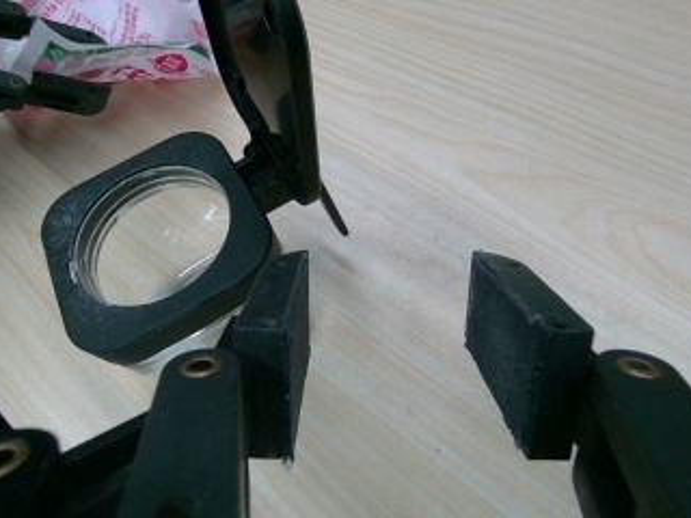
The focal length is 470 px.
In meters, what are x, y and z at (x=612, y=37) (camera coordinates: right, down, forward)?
(0.167, -0.139, 0.291)

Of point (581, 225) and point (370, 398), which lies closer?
point (370, 398)

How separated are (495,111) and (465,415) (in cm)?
17.5

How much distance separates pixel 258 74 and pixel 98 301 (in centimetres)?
9.0

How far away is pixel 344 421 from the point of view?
20.5 cm

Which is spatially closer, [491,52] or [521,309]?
[521,309]

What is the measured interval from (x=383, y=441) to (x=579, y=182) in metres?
0.166

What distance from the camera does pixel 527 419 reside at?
0.076 meters

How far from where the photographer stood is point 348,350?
0.219 meters

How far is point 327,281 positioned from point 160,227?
0.338 ft

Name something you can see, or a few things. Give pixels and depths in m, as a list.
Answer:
- jar (152, 253): 0.259 m
- bag (128, 33): 0.292 m

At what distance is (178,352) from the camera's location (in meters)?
0.162

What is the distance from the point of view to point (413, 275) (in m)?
0.233

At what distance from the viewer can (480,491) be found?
186mm

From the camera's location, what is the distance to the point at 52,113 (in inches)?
12.72

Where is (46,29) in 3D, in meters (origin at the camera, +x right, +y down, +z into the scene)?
(-0.164, -0.126, 0.256)

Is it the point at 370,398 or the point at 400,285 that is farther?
the point at 400,285

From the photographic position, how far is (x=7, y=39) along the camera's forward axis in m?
0.260
